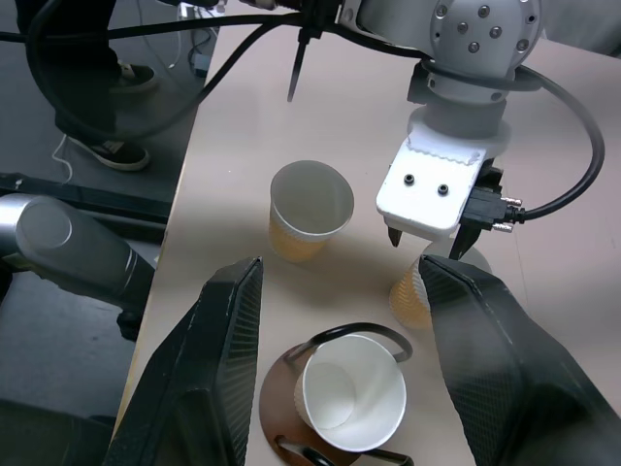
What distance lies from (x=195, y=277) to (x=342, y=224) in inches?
5.80

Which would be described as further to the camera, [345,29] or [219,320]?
[345,29]

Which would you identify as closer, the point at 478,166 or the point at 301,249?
the point at 478,166

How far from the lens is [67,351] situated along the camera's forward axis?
0.960 m

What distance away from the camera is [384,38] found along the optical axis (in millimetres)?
213

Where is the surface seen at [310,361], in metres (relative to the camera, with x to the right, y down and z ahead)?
(0.004, 0.095, 0.287)

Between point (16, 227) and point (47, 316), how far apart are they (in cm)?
75.1

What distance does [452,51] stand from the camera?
0.196 meters

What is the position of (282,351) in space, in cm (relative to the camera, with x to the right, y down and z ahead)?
(-2.1, 10.5, 34.3)

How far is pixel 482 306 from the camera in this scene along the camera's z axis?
7.2cm

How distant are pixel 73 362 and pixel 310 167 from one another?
3.074 ft

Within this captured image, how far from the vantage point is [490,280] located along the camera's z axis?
79mm

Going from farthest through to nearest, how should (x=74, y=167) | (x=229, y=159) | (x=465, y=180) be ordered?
(x=74, y=167) > (x=229, y=159) > (x=465, y=180)

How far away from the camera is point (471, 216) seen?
0.205m

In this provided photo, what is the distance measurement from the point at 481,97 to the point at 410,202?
6.9cm

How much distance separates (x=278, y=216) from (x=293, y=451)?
0.185 metres

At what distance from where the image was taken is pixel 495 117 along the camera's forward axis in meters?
0.212

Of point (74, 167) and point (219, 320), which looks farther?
point (74, 167)

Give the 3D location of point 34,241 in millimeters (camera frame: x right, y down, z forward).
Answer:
(-283, 6, 393)

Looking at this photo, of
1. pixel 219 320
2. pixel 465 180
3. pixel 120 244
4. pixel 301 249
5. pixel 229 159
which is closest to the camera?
pixel 219 320

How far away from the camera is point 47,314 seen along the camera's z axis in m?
0.986

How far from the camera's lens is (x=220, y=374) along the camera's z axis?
2.44 inches

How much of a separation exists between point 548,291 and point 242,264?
454mm
